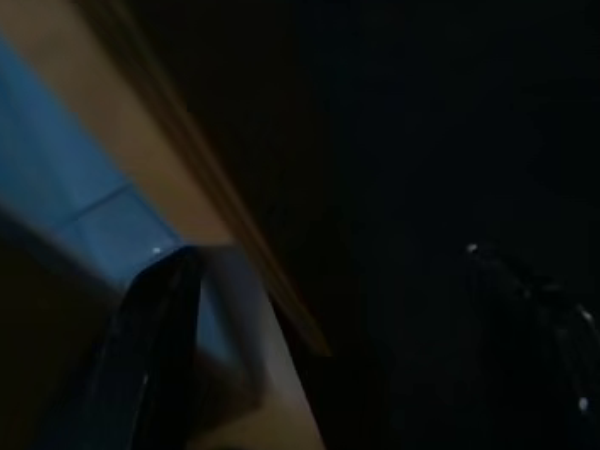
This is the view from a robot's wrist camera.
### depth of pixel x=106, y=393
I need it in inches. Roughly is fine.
3 inches

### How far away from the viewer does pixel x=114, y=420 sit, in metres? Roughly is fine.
0.07 metres

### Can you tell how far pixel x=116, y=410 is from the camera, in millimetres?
73 millimetres

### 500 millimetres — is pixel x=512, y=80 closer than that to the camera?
no

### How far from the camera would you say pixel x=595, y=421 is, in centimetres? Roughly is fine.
7 centimetres

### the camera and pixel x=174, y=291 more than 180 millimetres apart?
no

